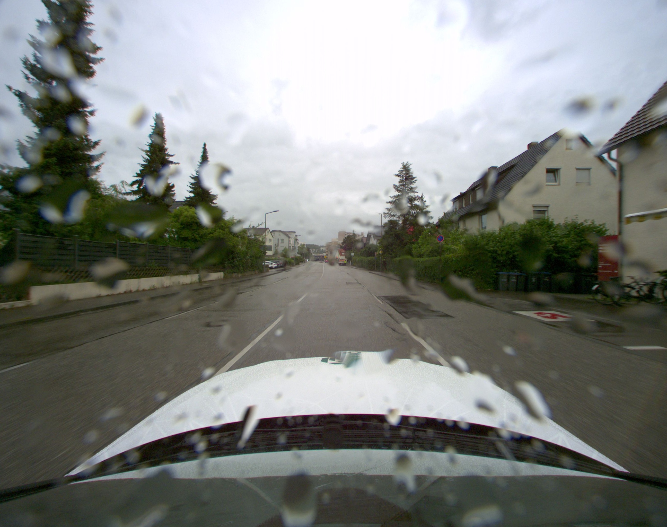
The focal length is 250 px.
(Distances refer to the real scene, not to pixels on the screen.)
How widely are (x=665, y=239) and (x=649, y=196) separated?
168 cm

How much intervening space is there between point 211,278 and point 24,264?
11.4m

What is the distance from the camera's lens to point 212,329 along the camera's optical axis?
5954mm

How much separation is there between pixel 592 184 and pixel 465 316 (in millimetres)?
18808

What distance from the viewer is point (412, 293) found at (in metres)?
11.9

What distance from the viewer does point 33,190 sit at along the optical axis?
35.8 ft

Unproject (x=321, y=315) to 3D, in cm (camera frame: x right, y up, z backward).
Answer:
(-50, -155, -729)

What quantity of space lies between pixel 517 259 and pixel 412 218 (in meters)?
21.3

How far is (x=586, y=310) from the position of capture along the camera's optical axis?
7308 mm

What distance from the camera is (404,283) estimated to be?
679 inches

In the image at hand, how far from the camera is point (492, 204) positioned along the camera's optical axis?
1880 cm

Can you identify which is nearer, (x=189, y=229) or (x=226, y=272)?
(x=189, y=229)

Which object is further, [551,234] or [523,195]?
[523,195]

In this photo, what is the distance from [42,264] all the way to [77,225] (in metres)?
3.18

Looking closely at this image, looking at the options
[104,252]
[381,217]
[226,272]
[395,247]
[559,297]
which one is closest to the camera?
[559,297]

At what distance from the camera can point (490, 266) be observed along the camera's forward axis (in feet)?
41.8

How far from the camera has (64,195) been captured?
11629mm

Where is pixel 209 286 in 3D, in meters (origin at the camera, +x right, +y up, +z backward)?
(-8.49, -1.56, -16.41)

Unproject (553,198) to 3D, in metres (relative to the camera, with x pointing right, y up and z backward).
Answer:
(14.93, 4.34, -17.32)

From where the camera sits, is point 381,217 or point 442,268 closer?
point 442,268

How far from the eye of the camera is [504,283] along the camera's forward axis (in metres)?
12.6

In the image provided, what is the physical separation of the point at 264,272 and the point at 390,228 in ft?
59.7

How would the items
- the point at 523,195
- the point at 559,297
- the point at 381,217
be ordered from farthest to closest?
the point at 381,217 → the point at 523,195 → the point at 559,297
